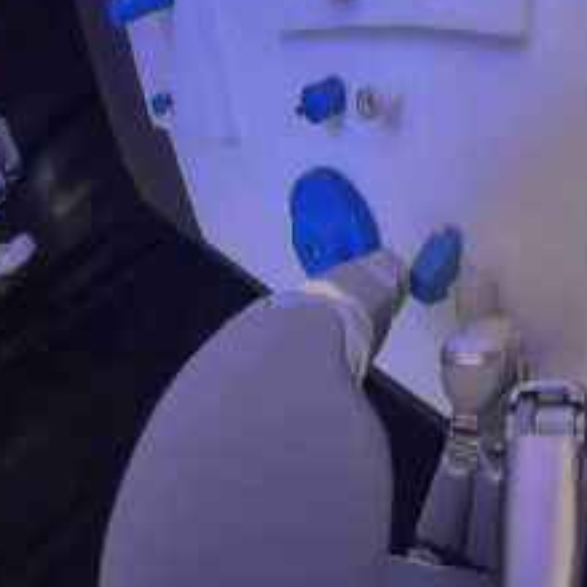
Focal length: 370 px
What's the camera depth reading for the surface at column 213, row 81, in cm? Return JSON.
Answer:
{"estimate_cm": 24.7}
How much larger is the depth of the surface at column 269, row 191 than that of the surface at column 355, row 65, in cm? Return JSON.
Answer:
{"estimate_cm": 11.0}
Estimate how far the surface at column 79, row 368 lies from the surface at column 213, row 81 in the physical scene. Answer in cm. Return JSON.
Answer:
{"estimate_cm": 97.6}
